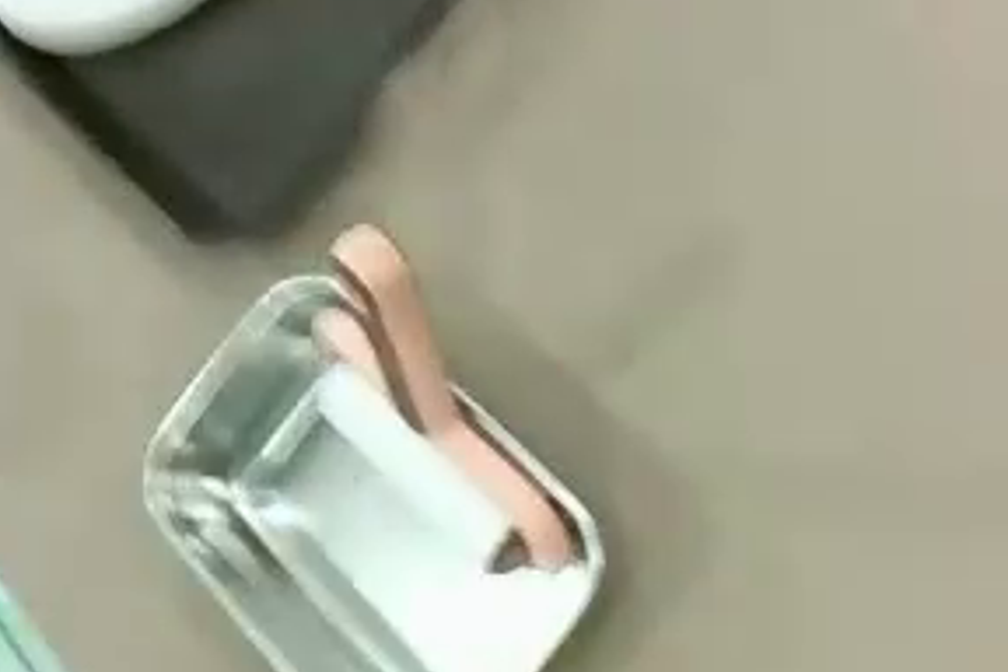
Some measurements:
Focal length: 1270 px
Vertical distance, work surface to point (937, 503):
0.0 centimetres
